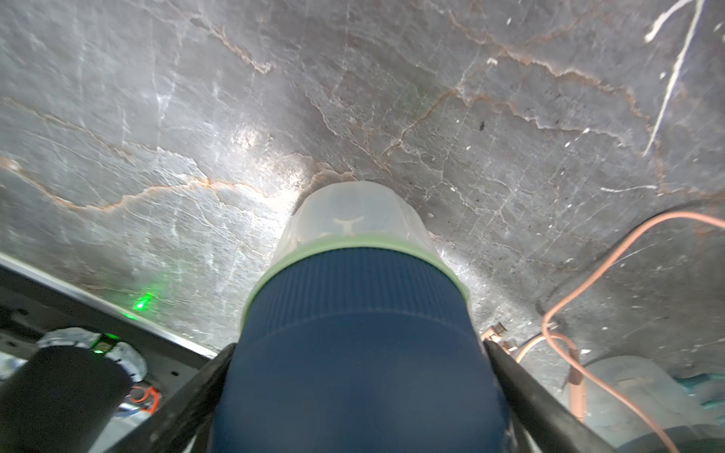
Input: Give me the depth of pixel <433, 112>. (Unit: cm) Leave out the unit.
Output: 12.5
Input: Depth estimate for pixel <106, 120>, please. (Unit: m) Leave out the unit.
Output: 0.124
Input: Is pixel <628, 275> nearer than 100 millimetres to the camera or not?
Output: no
